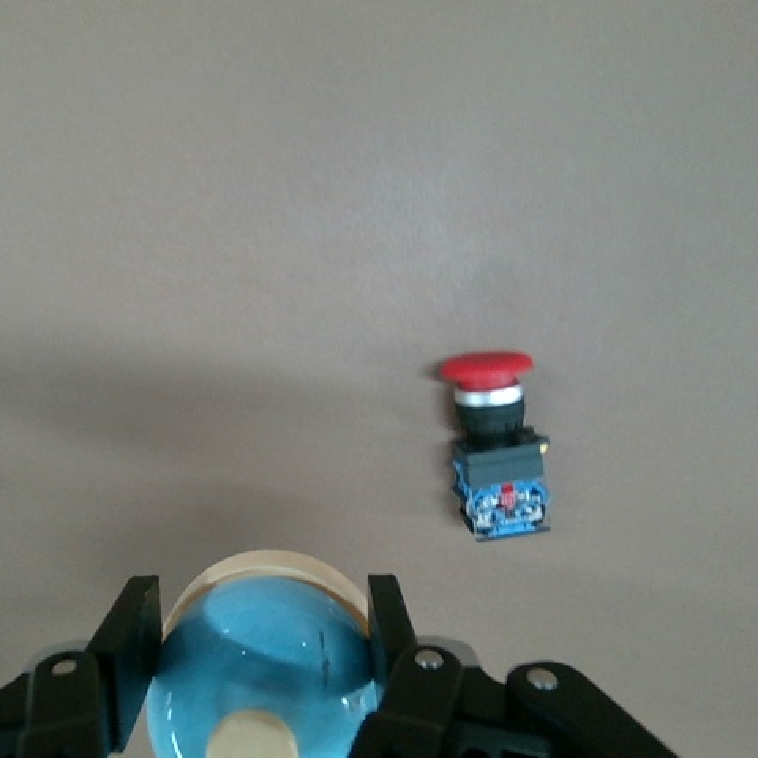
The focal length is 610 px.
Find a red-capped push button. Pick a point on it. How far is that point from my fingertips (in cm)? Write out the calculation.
Where the fingertips would meet: pixel (261, 603), depth ≈ 16.4 cm
Red-capped push button: pixel (479, 371), depth ≈ 25.0 cm
Forward = object depth − fingertip depth = 25.0 − 16.4 = 8.6 cm
Right of the fingertips ≈ 8.3 cm
Down from the fingertips ≈ -6.4 cm
Distance = √(forward² + right² + down²) = √(8.6² + 8.3² + (-6.4)²) = 13.6 cm
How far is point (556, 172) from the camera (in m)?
0.272
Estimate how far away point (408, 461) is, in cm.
28.8
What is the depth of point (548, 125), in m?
0.270
